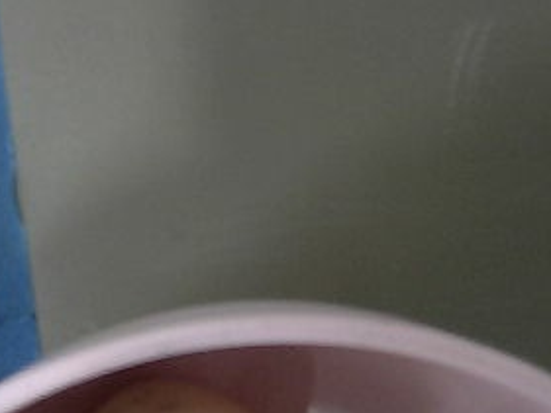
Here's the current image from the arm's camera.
> Looking at this photo, what's the depth of pixel (312, 157)? Give it in inches. Just the number.
6
> I'd like the distance from the camera to pixel (330, 337). Give it in inches. Just the number.
5
> In this photo, does pixel (167, 376) lie less than 3 inches from the point the shot was taken from? Yes or no?
No
> is the camera less than 13 inches away from pixel (453, 106)
Yes or no?
Yes
> Checking: how far is pixel (399, 253) from my camera right now? Give it in inches. Just the number.
6
